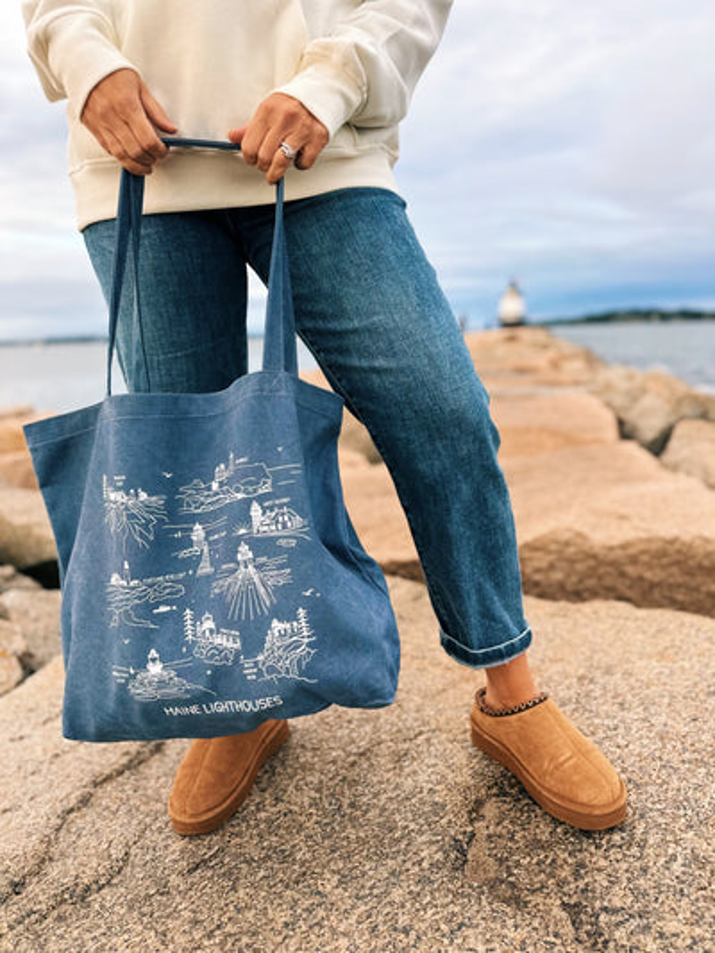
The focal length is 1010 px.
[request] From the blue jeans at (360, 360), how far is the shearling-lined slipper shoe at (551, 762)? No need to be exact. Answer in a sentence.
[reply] A straight line from the blue jeans at (360, 360) to the shearling-lined slipper shoe at (551, 762) would be 0.53 metres long.
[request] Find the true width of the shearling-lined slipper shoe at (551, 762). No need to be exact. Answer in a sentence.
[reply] The span of the shearling-lined slipper shoe at (551, 762) from edge to edge is 0.10 metres.
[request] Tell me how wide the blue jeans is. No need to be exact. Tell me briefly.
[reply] Edge to edge, the blue jeans span 0.38 metres.
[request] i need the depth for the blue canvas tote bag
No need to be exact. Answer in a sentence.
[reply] The estimated depth of the blue canvas tote bag from the camera is 1.08 metres.
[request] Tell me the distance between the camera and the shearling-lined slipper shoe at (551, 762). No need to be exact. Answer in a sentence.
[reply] The camera's distance to the shearling-lined slipper shoe at (551, 762) comes out to 1.22 metres.
